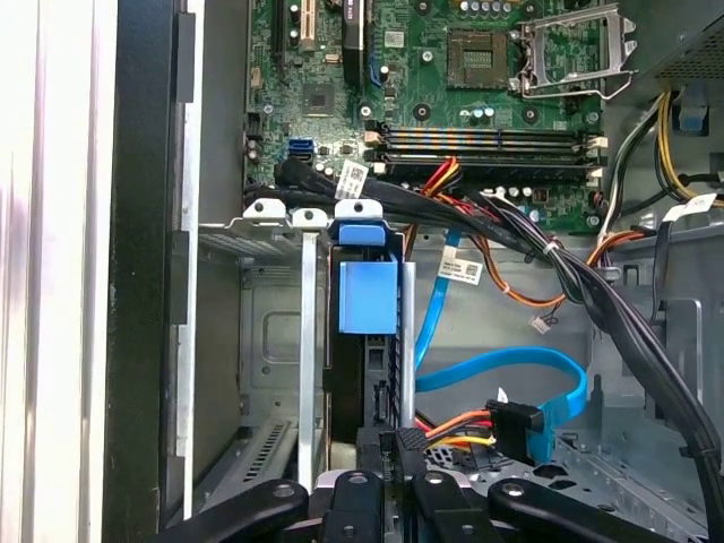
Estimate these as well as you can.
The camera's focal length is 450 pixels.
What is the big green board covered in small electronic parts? A computer motherboard
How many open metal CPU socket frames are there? Just one
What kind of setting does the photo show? It shows the inside of an open desktop computer case.
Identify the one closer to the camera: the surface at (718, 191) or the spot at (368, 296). The spot at (368, 296).
